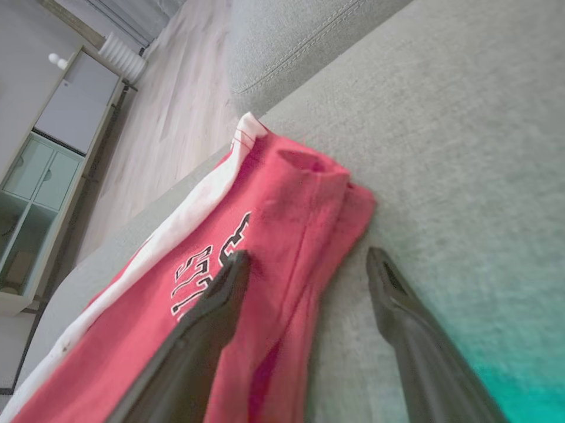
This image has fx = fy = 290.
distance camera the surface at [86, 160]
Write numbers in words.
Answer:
Two hundred six centimetres
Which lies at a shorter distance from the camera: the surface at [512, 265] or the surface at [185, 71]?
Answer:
The surface at [512, 265]
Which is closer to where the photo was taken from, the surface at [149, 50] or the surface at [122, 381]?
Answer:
The surface at [122, 381]
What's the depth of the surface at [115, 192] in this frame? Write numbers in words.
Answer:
One hundred eighty-five centimetres
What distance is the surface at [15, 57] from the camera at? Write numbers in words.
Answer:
Two hundred twenty-nine centimetres
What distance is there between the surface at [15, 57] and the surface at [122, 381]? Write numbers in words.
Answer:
Three hundred fourteen centimetres
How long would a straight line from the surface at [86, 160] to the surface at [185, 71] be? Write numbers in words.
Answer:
Ninety centimetres
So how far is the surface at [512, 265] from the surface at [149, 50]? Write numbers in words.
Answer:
Three hundred ninety-two centimetres
